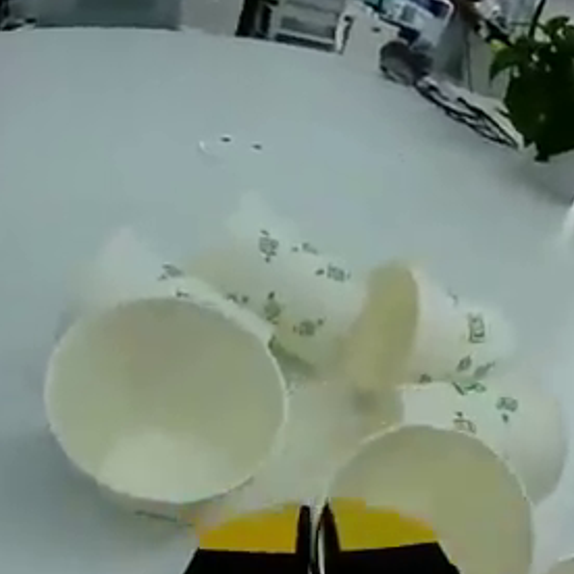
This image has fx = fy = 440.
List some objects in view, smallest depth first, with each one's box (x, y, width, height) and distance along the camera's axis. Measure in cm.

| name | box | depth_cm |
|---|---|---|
| white paper cup | [62, 229, 208, 110] | 17.4 |
| white paper cup | [374, 374, 192, 129] | 18.1 |
| white paper cup | [343, 264, 171, 127] | 21.1 |
| white paper cup | [187, 195, 177, 175] | 21.5 |

